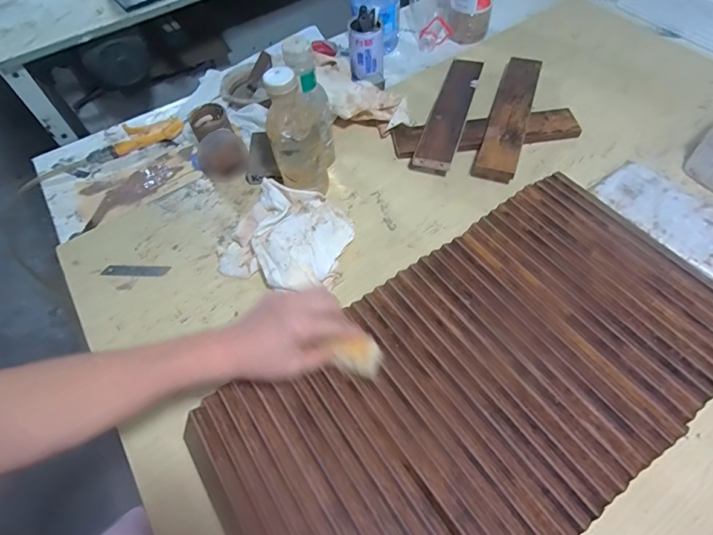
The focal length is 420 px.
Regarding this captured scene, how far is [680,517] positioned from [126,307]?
2.285 ft

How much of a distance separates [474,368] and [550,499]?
5.38 inches

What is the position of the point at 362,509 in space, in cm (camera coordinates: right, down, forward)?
(0.6, 22.6, 39.1)

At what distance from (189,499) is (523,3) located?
1175 mm

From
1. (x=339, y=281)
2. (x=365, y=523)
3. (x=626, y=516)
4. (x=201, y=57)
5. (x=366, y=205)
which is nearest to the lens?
(x=365, y=523)

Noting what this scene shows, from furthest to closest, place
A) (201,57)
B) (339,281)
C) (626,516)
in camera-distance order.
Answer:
(201,57) → (339,281) → (626,516)

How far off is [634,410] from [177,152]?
0.79m

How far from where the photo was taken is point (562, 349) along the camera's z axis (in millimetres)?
463

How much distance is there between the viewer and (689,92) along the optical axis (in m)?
0.74

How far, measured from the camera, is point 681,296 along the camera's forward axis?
48.8cm

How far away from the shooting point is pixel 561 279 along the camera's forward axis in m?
0.51

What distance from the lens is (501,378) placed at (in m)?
0.45

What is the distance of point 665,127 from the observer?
0.71 meters

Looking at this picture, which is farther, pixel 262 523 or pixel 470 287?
pixel 470 287

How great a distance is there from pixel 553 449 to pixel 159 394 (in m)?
0.38

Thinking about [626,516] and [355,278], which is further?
[355,278]

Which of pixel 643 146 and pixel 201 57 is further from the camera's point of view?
pixel 201 57

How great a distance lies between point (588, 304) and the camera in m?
0.49

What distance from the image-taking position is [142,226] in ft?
2.17

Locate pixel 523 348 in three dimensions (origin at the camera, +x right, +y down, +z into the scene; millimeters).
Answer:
(187, 91, 467)

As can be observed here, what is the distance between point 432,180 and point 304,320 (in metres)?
0.39

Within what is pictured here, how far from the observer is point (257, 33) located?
1.57 m

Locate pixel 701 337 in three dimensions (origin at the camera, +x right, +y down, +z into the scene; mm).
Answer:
(383, 78, 464)
